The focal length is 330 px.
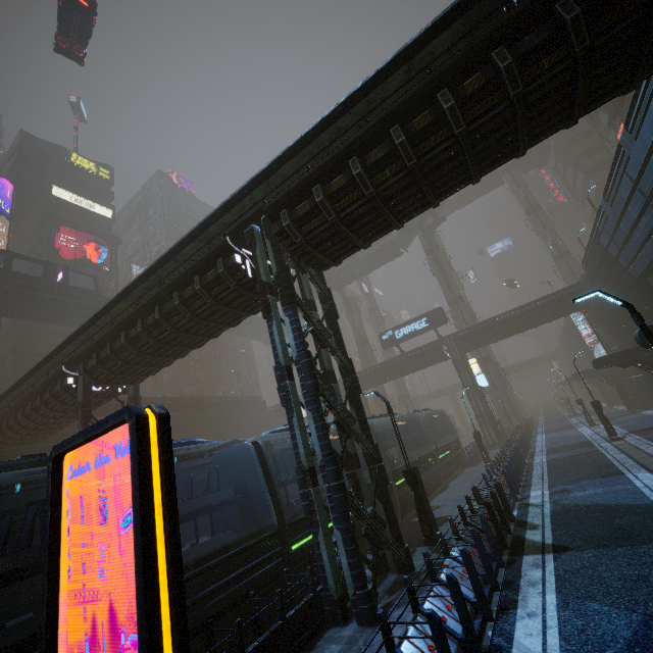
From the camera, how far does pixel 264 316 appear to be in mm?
10820

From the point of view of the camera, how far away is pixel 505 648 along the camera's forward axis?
18.3 ft

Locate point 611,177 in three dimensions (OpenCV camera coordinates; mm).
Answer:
(15162, -7947, 17359)

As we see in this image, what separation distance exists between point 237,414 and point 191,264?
3264 cm

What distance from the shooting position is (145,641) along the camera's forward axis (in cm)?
303

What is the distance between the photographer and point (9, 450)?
76.7 ft

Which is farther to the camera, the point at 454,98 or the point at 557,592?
the point at 454,98

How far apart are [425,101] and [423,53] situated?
1018mm

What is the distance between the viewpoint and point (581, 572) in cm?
717

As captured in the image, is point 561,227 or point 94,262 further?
point 561,227

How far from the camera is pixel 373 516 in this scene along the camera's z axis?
30.0 ft

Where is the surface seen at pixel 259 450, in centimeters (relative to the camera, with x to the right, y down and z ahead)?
(-219, 406, 1070)

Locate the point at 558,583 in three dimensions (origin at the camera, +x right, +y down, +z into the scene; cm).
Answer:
(500, 552, 703)

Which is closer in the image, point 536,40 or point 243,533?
point 536,40

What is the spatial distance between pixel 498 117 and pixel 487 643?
36.5ft

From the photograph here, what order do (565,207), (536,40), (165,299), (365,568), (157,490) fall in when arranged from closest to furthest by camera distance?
(157,490), (536,40), (365,568), (165,299), (565,207)

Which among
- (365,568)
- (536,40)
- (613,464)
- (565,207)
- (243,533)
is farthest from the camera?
(565,207)

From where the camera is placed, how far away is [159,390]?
4991 centimetres

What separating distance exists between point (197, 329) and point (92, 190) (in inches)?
2057

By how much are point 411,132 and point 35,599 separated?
44.9 ft

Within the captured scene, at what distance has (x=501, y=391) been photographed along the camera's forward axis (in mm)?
41156

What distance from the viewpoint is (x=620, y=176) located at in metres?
16.2

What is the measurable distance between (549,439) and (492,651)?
29.1 metres
